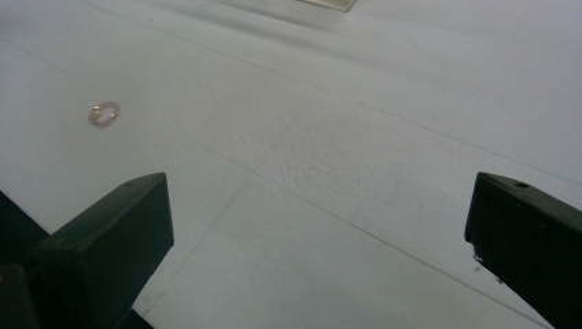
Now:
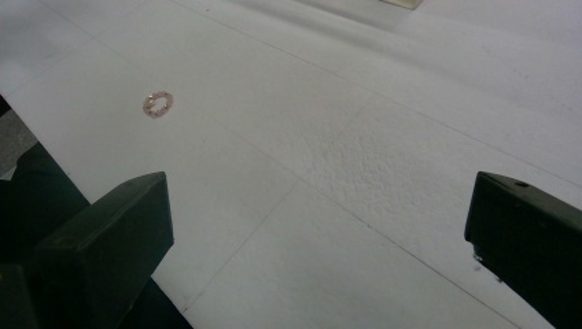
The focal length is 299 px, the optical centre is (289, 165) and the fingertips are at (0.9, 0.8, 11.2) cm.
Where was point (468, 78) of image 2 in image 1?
[398, 69]
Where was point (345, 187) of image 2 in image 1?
[295, 175]
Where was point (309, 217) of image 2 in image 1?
[264, 207]
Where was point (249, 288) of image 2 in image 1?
[210, 282]
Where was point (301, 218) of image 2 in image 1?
[256, 209]
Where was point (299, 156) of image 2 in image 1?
[251, 152]
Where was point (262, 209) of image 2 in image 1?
[218, 204]
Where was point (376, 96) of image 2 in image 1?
[319, 91]
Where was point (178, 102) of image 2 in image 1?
[125, 111]
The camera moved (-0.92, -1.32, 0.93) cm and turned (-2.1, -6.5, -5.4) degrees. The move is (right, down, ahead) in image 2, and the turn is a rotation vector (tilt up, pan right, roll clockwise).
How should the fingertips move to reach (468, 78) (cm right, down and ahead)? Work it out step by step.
Same point in image 1: (398, 69)
Lens distortion: small, but the shift is too small to rely on once the turn is undone
Depth ≈ 22.7 cm
Right of the camera = (x − centre x) × depth / focal length = (468 − 289) × 22.7 / 299 = 13.6 cm
Down from the camera = (y − centre y) × depth / focal length = (78 − 165) × 22.7 / 299 = -6.6 cm
From the fingertips = (right, down, depth) − fingertips = (13.6, -6.6, 22.7) − (0.9, 0.8, 11.2) = (12.7, -7.4, 11.5) cm
Between the fingers? no
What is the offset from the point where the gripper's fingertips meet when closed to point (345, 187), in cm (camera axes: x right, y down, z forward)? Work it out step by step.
Same point in image 1: (295, 175)
Lens distortion: small
With the camera's turn undone = (295, 175) rotated by (2.1, 6.5, 5.4) degrees = (329, 166)
Disparity in y = 166 − 187 = -21 px
Pixels from centre = 166 − 165 = 1 px
Depth = (focal length × move down − pixels from centre × move ahead) / disparity = (299 × (-1.32) − 1 × 0.93) / (-21) = (-394.68 − 0.93) / (-21) = -395.61 / (-21) = 18.8 cm
Right of the camera = (x − centre x) × depth / focal length = (345 − 289) × 18.8 / 299 = 3.5 cm
Down from the camera = (y − centre y) × depth / focal length = (187 − 165) × 18.8 / 299 = 1.4 cm
From the fingertips = (right, down, depth) − fingertips = (3.5, 1.4, 18.8) − (0.9, 0.8, 11.2) = (2.6, 0.6, 7.6) cm
Between the fingers? no
